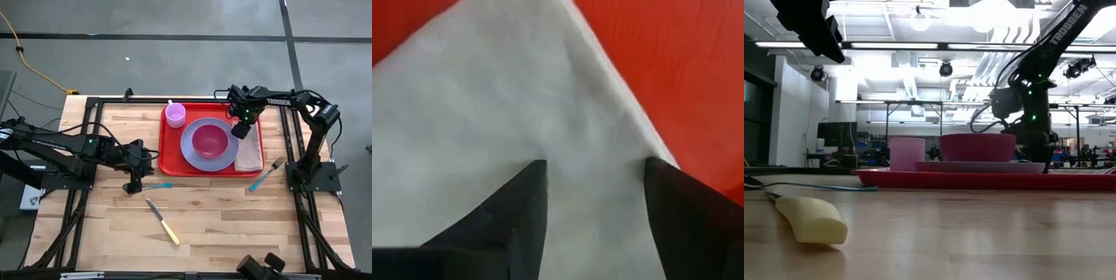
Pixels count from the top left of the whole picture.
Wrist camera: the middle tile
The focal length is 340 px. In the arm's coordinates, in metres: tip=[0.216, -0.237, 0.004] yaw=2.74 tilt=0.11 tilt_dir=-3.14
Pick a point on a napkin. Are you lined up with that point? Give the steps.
Napkin: at (481, 103)
Spot straight below the gripper: (595, 168)
Error right in the picture ~ -0.035 m
Error up in the picture ~ 0.023 m
Picture right, in the arm's axes = (cos(yaw), sin(yaw)) = (cos(2.74), sin(2.74)) = (-0.920, 0.391)
Picture up, in the arm's axes = (-sin(yaw), cos(yaw)) = (-0.391, -0.920)
Move = error right * picture right + error up * picture up = -0.035 * (-0.920, 0.391) + 0.023 * (-0.391, -0.920) = (0.023, -0.035) m
Goal = tip + move = (0.216, -0.237) + (0.023, -0.035) = (0.239, -0.272) m
Distance to move = sqrt(0.023**2 + (-0.035)**2) = 0.042 m
Lined up (within 0.02 m)? 0.042 >= 0.02, so no
